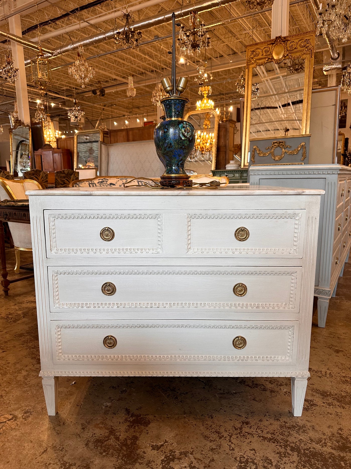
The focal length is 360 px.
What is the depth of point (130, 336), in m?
1.36
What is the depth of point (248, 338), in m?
1.35
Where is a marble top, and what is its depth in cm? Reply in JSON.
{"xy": [178, 191], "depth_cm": 124.3}
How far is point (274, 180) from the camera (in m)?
2.19
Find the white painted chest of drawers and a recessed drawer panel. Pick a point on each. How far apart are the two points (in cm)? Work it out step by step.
White painted chest of drawers: pixel (175, 284), depth ~ 132.0 cm
Recessed drawer panel: pixel (175, 289), depth ~ 132.4 cm
Offset in the image plane ~ 1.9 cm
Depth offset = 132.4 - 132.0 = 0.4 cm
Total distance = sqrt(offset in the image plane**2 + depth offset**2) = sqrt(1.9**2 + 0.4**2) = 1.9 cm
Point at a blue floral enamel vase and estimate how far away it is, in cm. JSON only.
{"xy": [174, 142], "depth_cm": 139.2}
